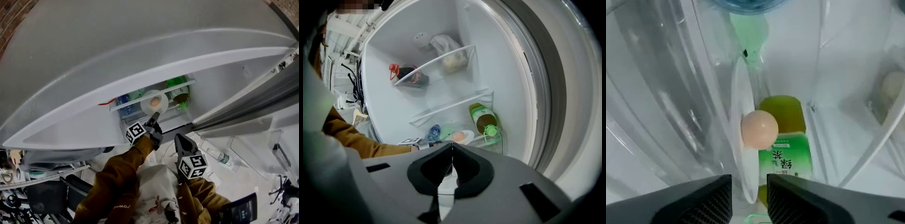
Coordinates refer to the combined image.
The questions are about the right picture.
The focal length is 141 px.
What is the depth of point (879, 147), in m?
0.135
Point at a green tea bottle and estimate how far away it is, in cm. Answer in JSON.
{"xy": [784, 149], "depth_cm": 23.5}
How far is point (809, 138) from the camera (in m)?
0.360
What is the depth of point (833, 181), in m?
0.268
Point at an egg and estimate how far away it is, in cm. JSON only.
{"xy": [757, 129], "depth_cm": 13.9}
